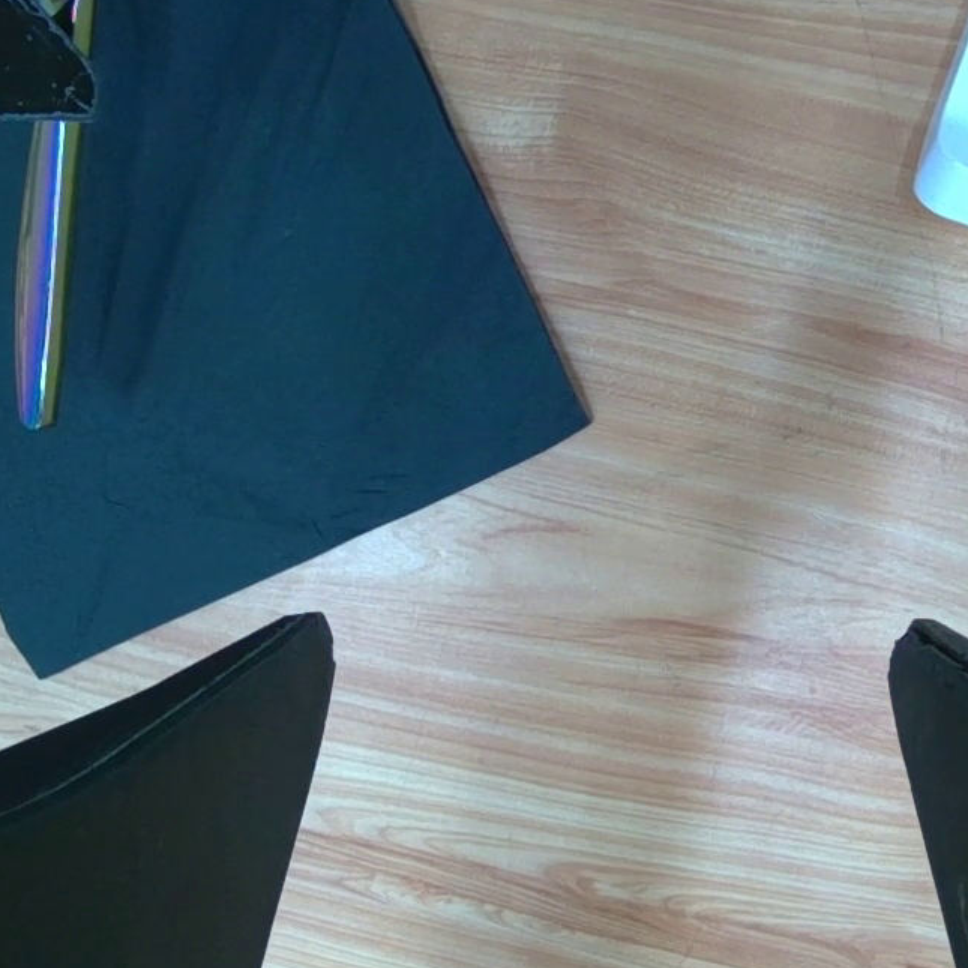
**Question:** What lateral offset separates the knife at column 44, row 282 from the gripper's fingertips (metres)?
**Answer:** 0.16 metres left to line up with the knife at column 44, row 282.

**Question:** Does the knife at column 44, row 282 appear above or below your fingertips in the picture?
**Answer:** In the picture, the knife at column 44, row 282 is above the fingertips.

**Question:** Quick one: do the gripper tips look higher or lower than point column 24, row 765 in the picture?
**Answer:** In the picture, the gripper tips appear higher than point column 24, row 765.

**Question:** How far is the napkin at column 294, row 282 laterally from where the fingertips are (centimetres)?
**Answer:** For the napkin at column 294, row 282: 9 centimetres left.

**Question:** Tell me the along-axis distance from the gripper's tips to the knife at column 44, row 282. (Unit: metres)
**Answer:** Approximately 0.14 metres.

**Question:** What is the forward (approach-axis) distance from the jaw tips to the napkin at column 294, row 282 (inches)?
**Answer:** The napkin at column 294, row 282: 6 inches.

